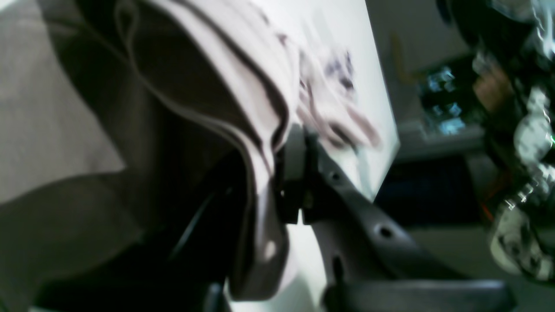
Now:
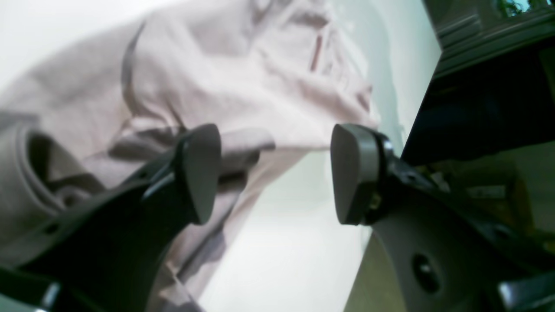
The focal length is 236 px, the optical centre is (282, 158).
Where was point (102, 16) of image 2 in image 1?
[289, 17]
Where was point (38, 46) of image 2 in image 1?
[272, 16]
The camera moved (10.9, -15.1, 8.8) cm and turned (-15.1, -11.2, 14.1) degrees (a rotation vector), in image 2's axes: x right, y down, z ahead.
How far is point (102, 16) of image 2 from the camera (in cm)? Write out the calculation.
In image 1: (289, 17)
Lens distortion: small
Corrected for the turn = (289, 17) rotated by (15.1, 11.2, -14.1) degrees = (290, -91)
Disparity in x = 290 - 102 = 188 px
Pixels from centre = 290 - 282 = 8 px
Depth = (focal length * move right - pixels from centre * move ahead) / disparity = (236 * 10.9 - 8 * 8.8) / 188 = (2572.4 - 70.4) / 188 = 2502 / 188 = 13.3 cm
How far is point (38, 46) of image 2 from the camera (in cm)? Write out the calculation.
In image 1: (272, 16)
Lens distortion: too large to triangulate
Estimated depth ≈ 11.3 cm
